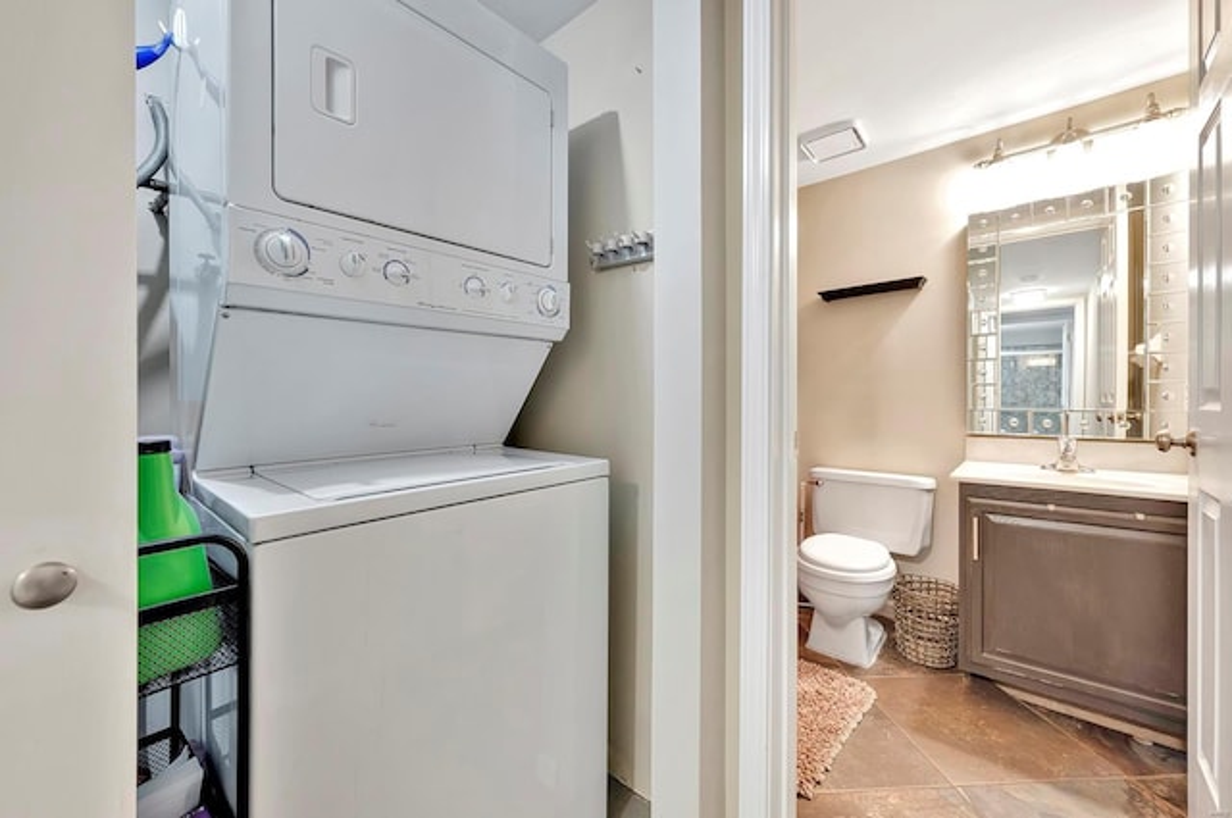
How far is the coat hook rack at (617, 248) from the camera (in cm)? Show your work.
Edge pixels: (589, 257), (654, 244)
True size ~ 17.5 cm
Apparent size = sqrt((654 - 589)**2 + (257 - 244)**2) = 66 px
Focal length ~ 510 px
Depth = focal length * true size / apparent size = 510 * 17.5 / 66 = 135.2 cm
